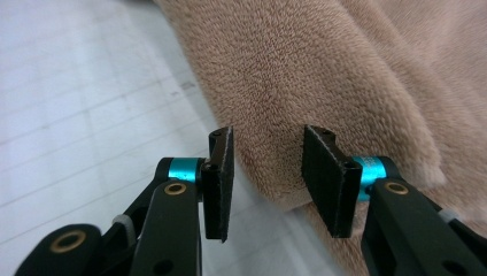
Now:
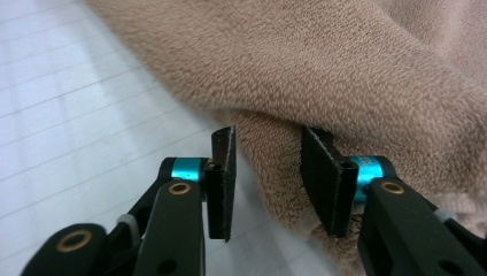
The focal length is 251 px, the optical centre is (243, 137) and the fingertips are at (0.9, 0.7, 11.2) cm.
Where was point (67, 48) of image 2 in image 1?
[91, 65]
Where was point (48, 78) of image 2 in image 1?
[74, 94]
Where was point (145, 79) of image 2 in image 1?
[165, 93]
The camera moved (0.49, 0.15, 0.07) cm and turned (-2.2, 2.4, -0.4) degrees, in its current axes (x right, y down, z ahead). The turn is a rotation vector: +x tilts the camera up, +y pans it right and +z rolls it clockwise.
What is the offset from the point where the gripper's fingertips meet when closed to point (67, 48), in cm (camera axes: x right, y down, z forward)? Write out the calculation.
In image 1: (91, 65)
Lens distortion: small
Corrected for the turn = (91, 65) rotated by (2.2, -2.4, 0.4) degrees = (75, 51)
Shift in x = 75 - 67 = 8 px, too small to triangulate
Depth ~ 16.2 cm
Right of the camera ~ -11.5 cm
Down from the camera ~ -5.8 cm
Offset = (right, down, depth) - fingertips = (-11.5, -5.8, 16.2) - (0.9, 0.7, 11.2) = (-12.4, -6.5, 5.0) cm
Is that point where the fingertips would close? no
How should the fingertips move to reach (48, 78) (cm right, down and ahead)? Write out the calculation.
In image 1: (74, 94)
Lens distortion: small
Corrected for the turn = (74, 94) rotated by (2.2, -2.4, 0.4) degrees = (57, 81)
Shift in x = 57 - 48 = 9 px, too small to triangulate
Depth ~ 15.2 cm
Right of the camera = (x - centre x) * depth / focal length = (48 - 243) * 15.2 / 251 = -11.8 cm
Down from the camera = (y - centre y) * depth / focal length = (78 - 137) * 15.2 / 251 = -3.6 cm
Offset = (right, down, depth) - fingertips = (-11.8, -3.6, 15.2) - (0.9, 0.7, 11.2) = (-12.7, -4.3, 4.0) cm
Is that point where the fingertips would close? no
